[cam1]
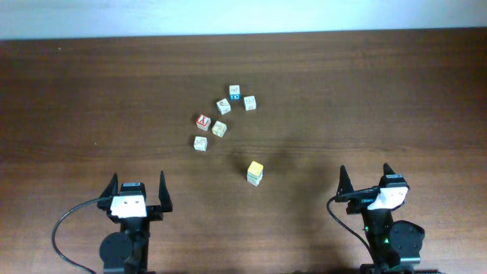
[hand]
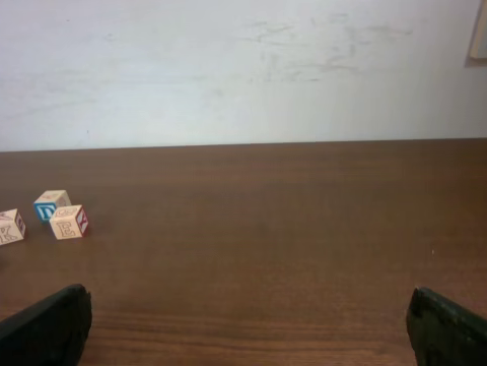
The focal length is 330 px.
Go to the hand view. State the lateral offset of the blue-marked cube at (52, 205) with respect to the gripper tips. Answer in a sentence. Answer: The sideways correction needed to align the end effector with the blue-marked cube at (52, 205) is 10 inches to the left.
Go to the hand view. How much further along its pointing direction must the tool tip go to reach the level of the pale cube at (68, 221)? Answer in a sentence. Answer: Measured along the approach axis, the fingertips are short of the pale cube at (68, 221) by 11 inches.
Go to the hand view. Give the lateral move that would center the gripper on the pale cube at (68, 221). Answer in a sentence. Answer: The left/right gap between the gripper fingers and the pale cube at (68, 221) measures 9 inches to the left.
